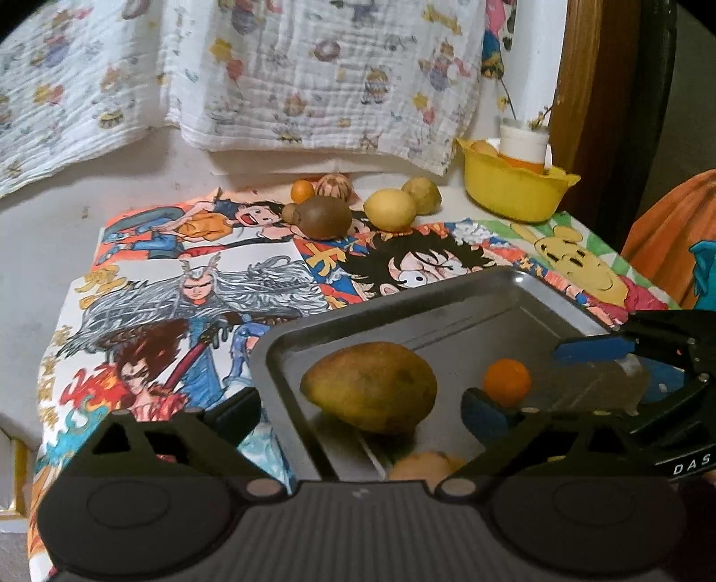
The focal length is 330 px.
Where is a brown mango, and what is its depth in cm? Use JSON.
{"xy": [369, 387], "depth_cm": 16.2}
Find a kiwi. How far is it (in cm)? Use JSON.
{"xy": [325, 217], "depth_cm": 34.7}
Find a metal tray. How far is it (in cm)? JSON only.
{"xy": [528, 291], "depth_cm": 32.9}
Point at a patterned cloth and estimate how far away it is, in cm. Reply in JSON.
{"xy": [313, 76], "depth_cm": 35.4}
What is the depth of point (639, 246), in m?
0.558
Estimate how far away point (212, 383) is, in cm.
20.1
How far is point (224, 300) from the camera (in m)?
0.270
